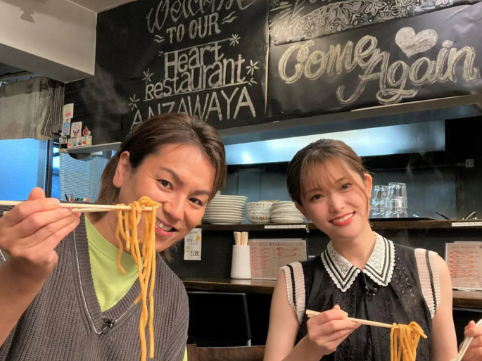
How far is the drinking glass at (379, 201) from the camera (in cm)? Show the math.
Edges: (380, 185), (377, 218)
Physical span ~ 21.1 cm
Span in the image = sqrt((380 - 377)**2 + (218 - 185)**2) = 33 px
Focal length ~ 520 px
Distance = focal length * physical span / span in the image = 520 * 21.1 / 33 = 332.5 cm
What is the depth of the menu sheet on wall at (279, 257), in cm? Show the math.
Edges: (250, 257), (307, 257)
Physical span ~ 38.0 cm
Span in the image = 307 - 250 = 57 px
Distance = focal length * physical span / span in the image = 520 * 38.0 / 57 = 346.7 cm
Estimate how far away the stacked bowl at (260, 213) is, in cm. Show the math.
Edges: (246, 212), (271, 212)
Physical span ~ 16.3 cm
Span in the image = 271 - 246 = 25 px
Distance = focal length * physical span / span in the image = 520 * 16.3 / 25 = 339.0 cm
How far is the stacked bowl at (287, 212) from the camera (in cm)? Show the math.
Edges: (270, 217), (304, 217)
Physical span ~ 21.9 cm
Span in the image = 304 - 270 = 34 px
Distance = focal length * physical span / span in the image = 520 * 21.9 / 34 = 334.9 cm
